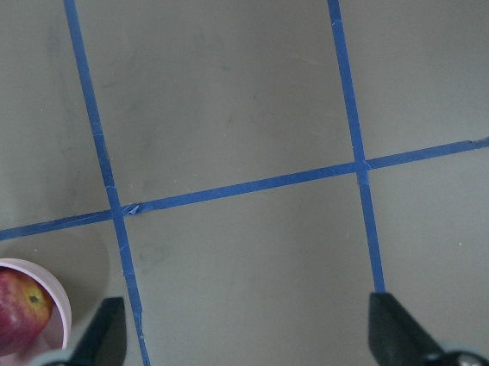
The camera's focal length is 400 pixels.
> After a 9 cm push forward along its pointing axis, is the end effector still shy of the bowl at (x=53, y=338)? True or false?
True
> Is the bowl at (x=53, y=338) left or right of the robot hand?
Left
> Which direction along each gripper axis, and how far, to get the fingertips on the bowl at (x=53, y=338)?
Left: 16.5 cm, down: 12.9 cm, forward: 19.8 cm
